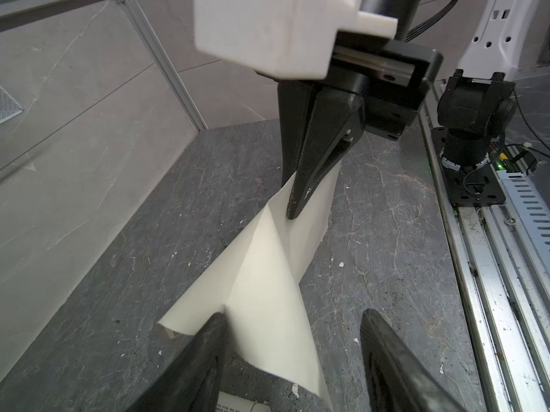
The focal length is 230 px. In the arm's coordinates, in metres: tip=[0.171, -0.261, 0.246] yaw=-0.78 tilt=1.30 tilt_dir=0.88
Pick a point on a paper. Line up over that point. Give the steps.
Paper: pixel (246, 285)
Where the gripper would land: (357, 408)
Gap right in the picture ≈ -0.017 m
Gap up in the picture ≈ 0.014 m
Picture right, in the arm's axes = (cos(yaw), sin(yaw)) = (cos(-0.78), sin(-0.78)) = (0.711, -0.703)
Picture up, in the arm's axes = (-sin(yaw), cos(yaw)) = (0.703, 0.711)
Move = gap right × picture right + gap up × picture up = -0.017 × (0.711, -0.703) + 0.014 × (0.703, 0.711) = (-0.002, 0.022) m
Goal = tip + move = (0.171, -0.261) + (-0.002, 0.022) = (0.169, -0.239) m
Length of the move = √((-0.002)² + 0.022²) = 0.022 m
Lined up before moving (within 0.02 m)? 0.022 ≥ 0.02, so no
